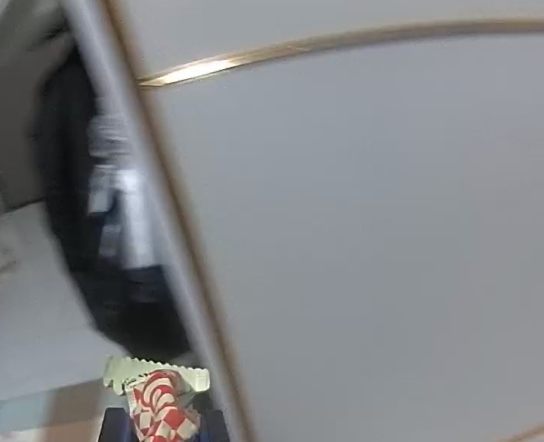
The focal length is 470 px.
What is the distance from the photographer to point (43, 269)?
1646 mm

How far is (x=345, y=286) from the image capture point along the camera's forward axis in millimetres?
420

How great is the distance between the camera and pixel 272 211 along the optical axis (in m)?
0.375

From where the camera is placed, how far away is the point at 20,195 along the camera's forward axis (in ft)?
8.006

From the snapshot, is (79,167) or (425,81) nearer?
(425,81)

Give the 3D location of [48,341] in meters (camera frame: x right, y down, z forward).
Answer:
(-0.644, 0.343, 1.216)

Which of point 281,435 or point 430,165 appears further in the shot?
point 281,435

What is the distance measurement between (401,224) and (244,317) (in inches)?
6.40

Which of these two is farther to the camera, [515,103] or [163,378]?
[515,103]

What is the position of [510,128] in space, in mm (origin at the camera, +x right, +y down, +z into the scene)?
(219, -90, 383)

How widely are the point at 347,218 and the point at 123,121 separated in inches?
7.61

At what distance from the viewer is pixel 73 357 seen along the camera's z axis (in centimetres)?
113.2

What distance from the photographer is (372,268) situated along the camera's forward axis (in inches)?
16.42

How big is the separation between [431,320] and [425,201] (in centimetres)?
13.4

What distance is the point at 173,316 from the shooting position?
1.914 feet

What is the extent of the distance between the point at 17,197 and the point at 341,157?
257.5 centimetres

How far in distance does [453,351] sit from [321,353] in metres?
0.164

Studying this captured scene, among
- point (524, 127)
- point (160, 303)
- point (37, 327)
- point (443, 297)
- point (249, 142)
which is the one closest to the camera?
point (249, 142)

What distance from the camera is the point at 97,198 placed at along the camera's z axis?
1.553ft

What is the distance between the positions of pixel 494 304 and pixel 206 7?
0.401 metres

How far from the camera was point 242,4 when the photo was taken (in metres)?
0.306

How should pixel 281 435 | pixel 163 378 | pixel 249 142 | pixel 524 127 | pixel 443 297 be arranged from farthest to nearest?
pixel 281 435 → pixel 443 297 → pixel 524 127 → pixel 249 142 → pixel 163 378

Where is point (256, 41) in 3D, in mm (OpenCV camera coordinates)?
(-6, -128, 318)
